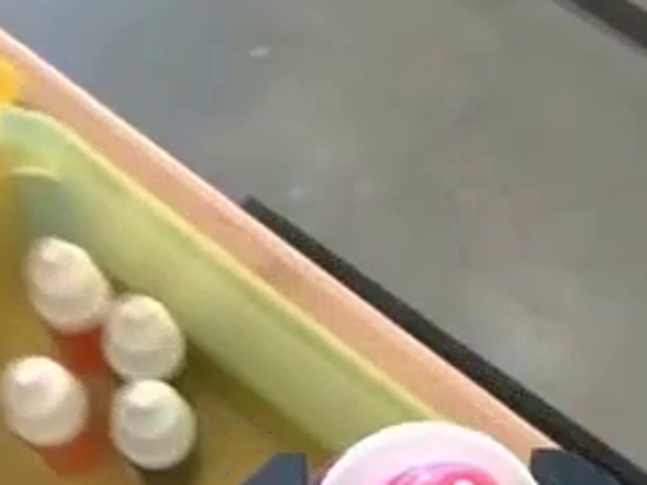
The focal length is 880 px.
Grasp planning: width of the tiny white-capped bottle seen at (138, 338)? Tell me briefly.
roughly 1.8 cm
